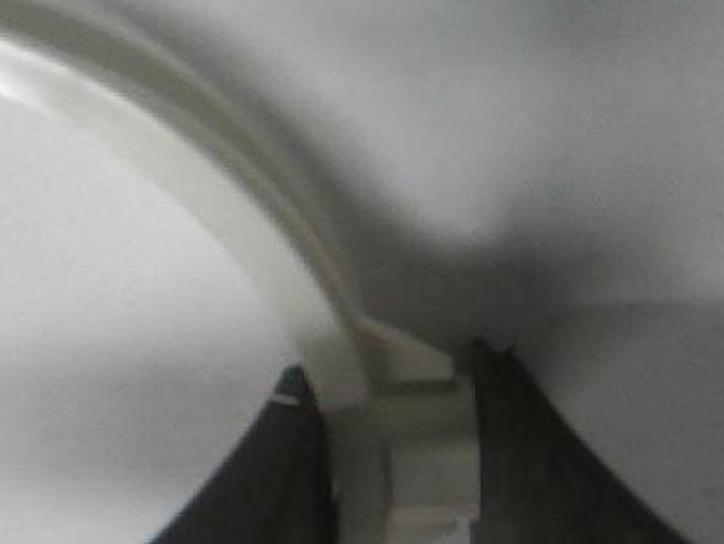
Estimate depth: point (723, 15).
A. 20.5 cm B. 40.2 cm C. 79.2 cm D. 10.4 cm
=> D.
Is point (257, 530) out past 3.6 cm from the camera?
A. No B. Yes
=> B.
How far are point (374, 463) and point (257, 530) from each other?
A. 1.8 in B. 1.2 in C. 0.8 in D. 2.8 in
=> B.
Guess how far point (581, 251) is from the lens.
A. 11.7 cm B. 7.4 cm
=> A.
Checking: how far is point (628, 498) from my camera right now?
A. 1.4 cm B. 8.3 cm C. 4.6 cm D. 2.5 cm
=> B.
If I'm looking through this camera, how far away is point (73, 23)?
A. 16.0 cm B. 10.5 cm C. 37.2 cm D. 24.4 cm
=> B.
